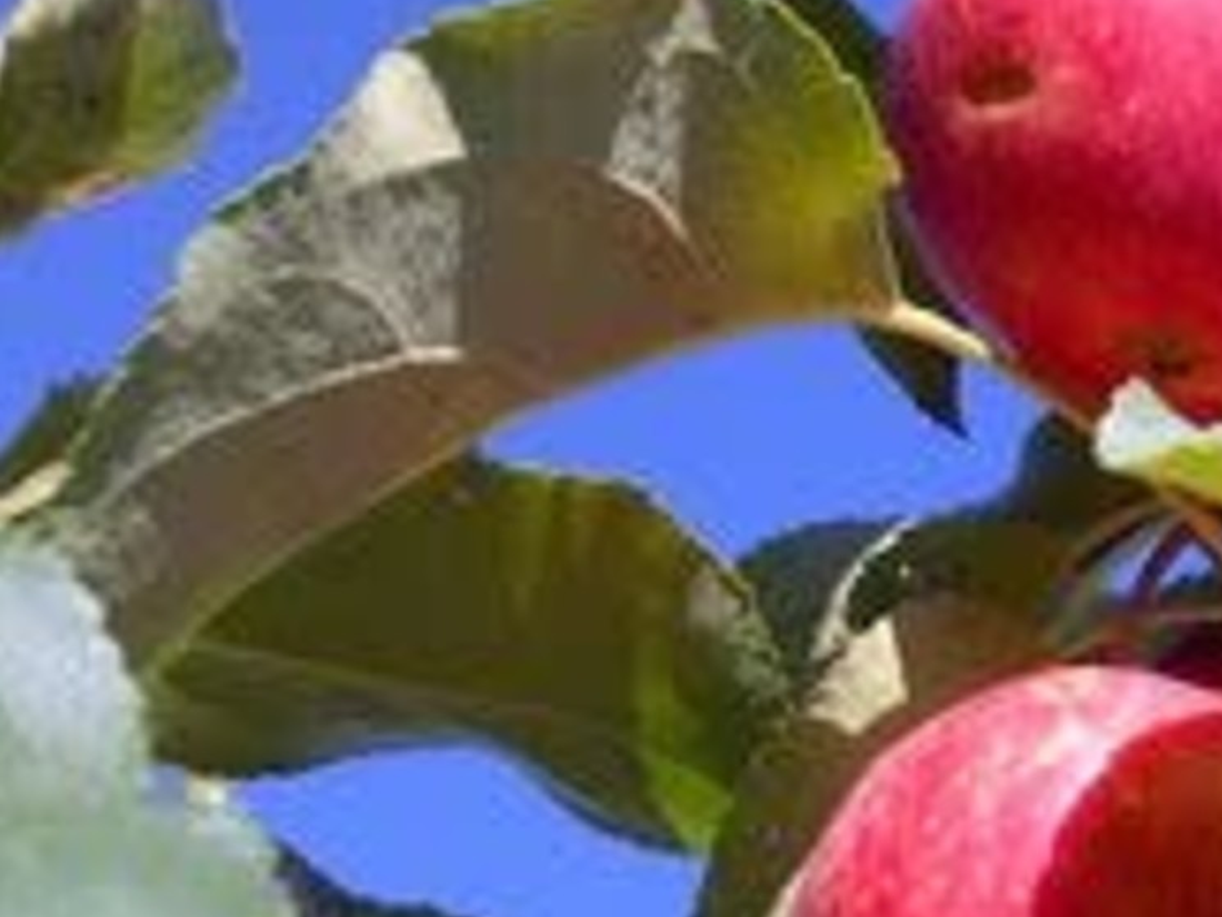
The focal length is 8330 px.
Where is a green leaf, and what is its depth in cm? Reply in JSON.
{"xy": [473, 266], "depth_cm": 90.7}
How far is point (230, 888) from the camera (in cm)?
74.9
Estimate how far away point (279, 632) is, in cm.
98.9
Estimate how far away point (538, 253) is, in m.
0.91
